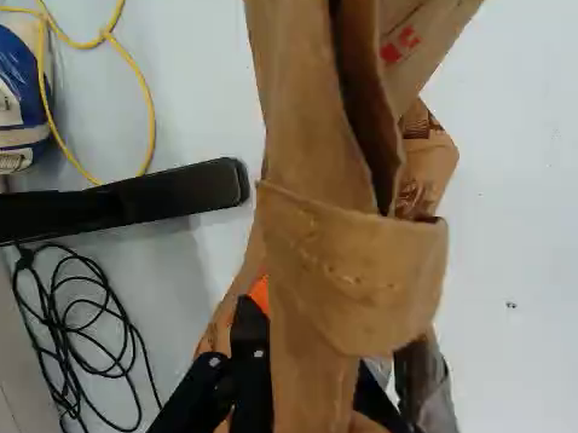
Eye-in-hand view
Query: please estimate depth for the spot at [533, 421]
In metres, please.
Result: Roughly 0.336 m.
Query: Report the point-to-point distance between the spot at [67, 416] and the spot at [571, 9]. In metres, please.
Result: Roughly 1.108 m.
Query: What is the true 3D distance from the spot at [107, 218] to the spot at [533, 421]? In metres, please.
Result: Roughly 0.622 m.
